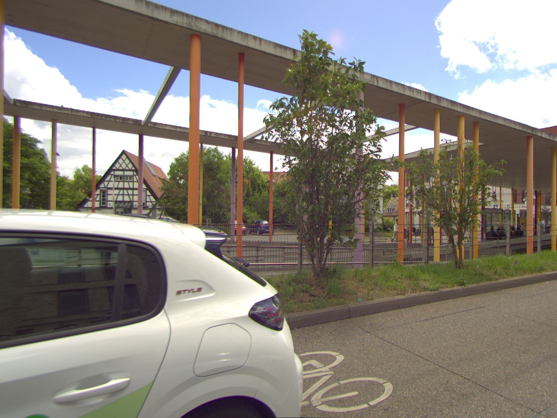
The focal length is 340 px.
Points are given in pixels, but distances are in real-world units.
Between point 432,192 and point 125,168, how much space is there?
5529 centimetres

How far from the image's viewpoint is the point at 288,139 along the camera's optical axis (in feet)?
18.9

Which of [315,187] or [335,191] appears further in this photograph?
[315,187]

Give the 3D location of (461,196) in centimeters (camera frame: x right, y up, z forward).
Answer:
(433, 29, 790)

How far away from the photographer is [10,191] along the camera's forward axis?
58.9 feet

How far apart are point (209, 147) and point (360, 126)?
81.2 ft

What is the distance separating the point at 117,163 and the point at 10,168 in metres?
40.2

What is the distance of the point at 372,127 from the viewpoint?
216 inches

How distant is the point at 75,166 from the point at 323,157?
76.7 meters

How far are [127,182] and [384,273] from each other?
5638 cm

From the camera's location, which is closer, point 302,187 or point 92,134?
point 302,187

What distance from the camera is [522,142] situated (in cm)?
1932

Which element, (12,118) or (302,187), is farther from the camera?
(12,118)

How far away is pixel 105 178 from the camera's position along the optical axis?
55805 mm

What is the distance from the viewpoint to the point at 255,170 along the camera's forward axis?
178 ft

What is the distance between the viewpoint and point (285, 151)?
601 cm

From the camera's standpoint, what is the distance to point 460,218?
8075 mm

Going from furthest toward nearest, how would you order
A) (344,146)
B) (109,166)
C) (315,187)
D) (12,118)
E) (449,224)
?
1. (109,166)
2. (12,118)
3. (449,224)
4. (315,187)
5. (344,146)

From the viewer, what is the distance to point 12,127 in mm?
18062

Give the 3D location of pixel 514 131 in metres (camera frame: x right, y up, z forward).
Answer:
(12.26, 3.86, 17.26)

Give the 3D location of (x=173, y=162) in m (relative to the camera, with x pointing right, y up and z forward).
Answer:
(-9.14, 3.91, 30.66)

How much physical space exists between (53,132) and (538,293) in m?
21.3

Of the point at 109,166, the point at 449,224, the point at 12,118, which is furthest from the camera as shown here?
the point at 109,166
